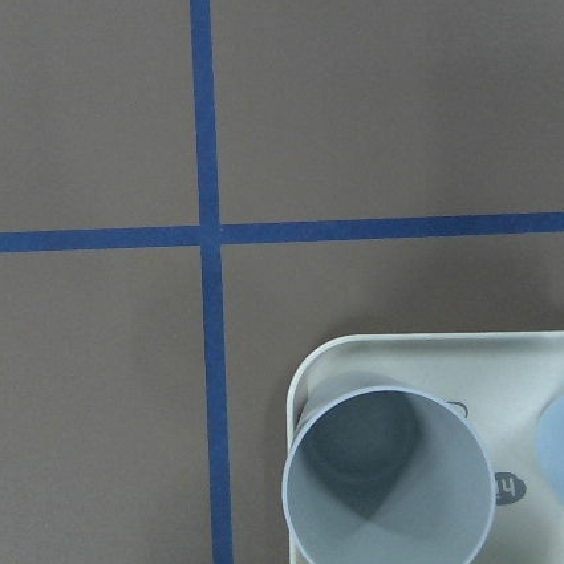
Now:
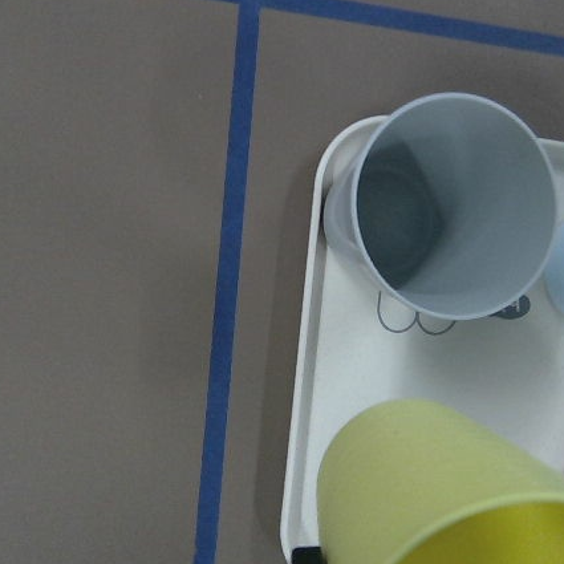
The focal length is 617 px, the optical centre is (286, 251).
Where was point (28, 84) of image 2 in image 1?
[25, 350]
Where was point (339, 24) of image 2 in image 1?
[297, 246]
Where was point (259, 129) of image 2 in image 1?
[233, 357]
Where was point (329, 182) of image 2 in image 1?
[304, 398]
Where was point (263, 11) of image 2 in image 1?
[223, 247]
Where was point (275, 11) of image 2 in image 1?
[235, 245]
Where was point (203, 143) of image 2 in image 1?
[183, 379]
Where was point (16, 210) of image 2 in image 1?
[29, 461]
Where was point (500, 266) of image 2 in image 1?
[458, 510]
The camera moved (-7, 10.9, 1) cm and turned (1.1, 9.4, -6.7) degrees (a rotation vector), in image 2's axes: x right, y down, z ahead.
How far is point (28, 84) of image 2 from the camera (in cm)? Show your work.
In image 1: (25, 350)
Lens distortion: small
Corrected for the turn = (25, 350) rotated by (-1.1, -9.4, 6.7) degrees = (-117, 331)
Disparity in y = 331 - 84 = 247 px
Pixels from centre = 331 - 251 = 80 px
Depth = (focal length * move down - pixels from centre * move ahead) / disparity = (617 * 10.9 - 80 * 1) / 247 = (6725.3 - 80) / 247 = 6645.3 / 247 = 26.9 cm
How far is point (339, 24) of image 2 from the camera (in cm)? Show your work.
In image 1: (297, 246)
Lens distortion: small
Corrected for the turn = (297, 246) rotated by (-1.1, -9.4, 6.7) degrees = (195, 253)
Disparity in y = 253 - 24 = 229 px
Pixels from centre = 253 - 251 = 2 px
Depth = (focal length * move down - pixels from centre * move ahead) / disparity = (617 * 10.9 - 2 * 1) / 229 = (6725.3 - 2) / 229 = 6723.3 / 229 = 29.4 cm
